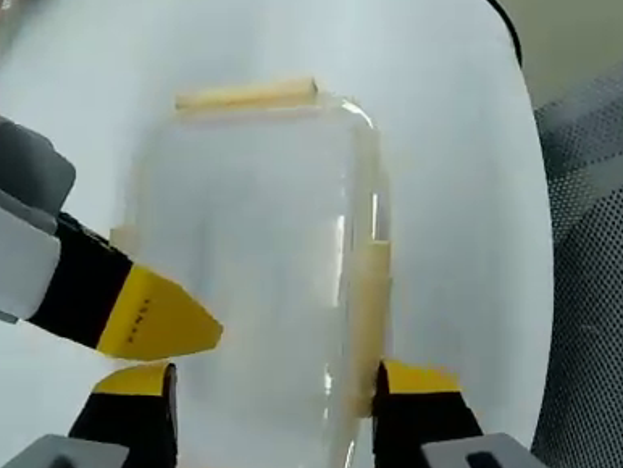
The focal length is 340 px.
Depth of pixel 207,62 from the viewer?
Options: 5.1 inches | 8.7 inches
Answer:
8.7 inches
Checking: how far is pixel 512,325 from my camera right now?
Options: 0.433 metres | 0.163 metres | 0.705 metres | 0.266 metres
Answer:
0.163 metres
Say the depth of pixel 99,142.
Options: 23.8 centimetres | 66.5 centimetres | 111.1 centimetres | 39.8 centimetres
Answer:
23.8 centimetres
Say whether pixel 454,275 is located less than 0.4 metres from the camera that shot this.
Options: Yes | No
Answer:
Yes
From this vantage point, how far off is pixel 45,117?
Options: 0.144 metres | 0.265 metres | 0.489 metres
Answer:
0.265 metres
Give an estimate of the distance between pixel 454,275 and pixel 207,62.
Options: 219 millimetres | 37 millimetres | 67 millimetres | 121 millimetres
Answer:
219 millimetres
